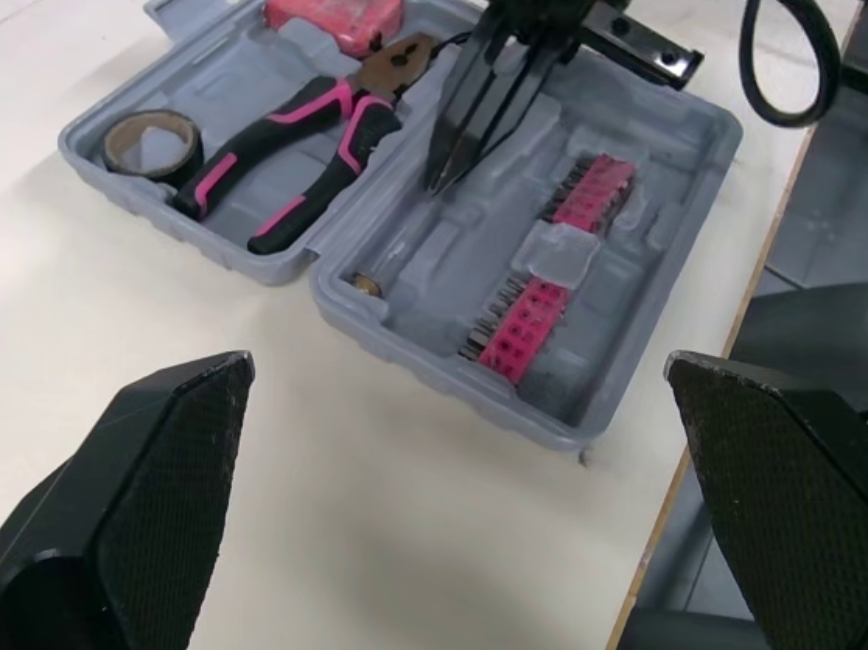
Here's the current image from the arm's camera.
Taking the camera as the origin, where is the tape roll? Express it as x, y, z in cm along x right, y down, z forward.
Answer: [-11.8, -7.8, 26.8]
